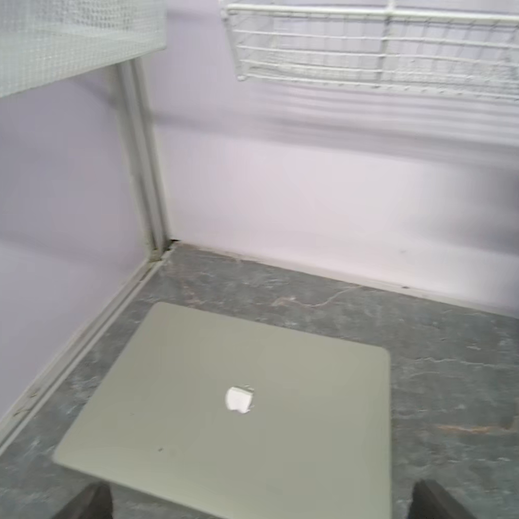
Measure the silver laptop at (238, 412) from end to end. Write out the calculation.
True span ~ 30.3 cm
Endpoints: (109, 371), (389, 461)
Span in pixels = sqrt((389 - 109)**2 + (461 - 371)**2) = 294 px
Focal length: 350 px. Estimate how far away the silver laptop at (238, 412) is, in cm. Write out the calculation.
Distance = focal length * true span / span in pixels = 350 * 30.3 / 294 = 36.1 cm
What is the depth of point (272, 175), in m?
0.50
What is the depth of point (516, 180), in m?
0.41
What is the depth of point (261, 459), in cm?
32.2
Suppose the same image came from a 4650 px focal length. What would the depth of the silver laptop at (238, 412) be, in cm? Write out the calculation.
Distance = focal length * true span / span in pixels = 4650 * 30.3 / 294 = 479.2 cm
